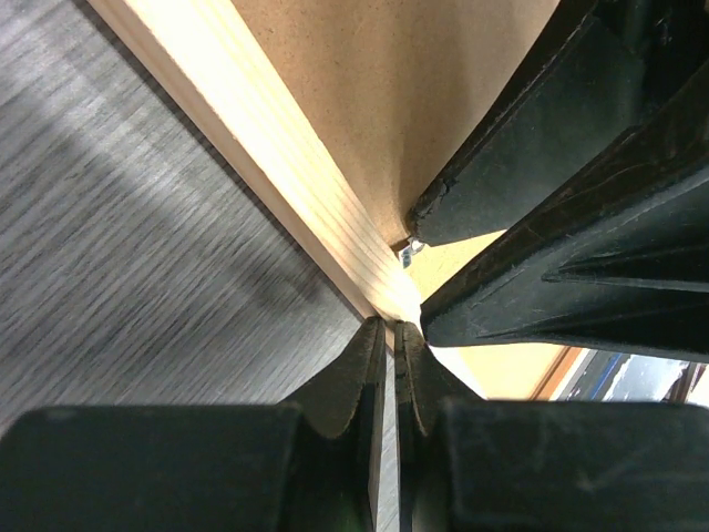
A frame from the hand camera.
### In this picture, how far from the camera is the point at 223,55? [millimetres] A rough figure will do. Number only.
83

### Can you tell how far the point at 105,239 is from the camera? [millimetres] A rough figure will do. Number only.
102

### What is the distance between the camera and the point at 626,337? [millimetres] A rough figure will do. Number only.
108

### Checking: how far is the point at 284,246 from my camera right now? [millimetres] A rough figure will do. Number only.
133

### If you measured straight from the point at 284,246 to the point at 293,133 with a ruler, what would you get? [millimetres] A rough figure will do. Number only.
42

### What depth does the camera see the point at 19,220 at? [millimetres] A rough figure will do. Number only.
91

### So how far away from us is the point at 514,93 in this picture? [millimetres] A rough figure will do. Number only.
114

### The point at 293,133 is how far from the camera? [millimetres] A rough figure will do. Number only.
97

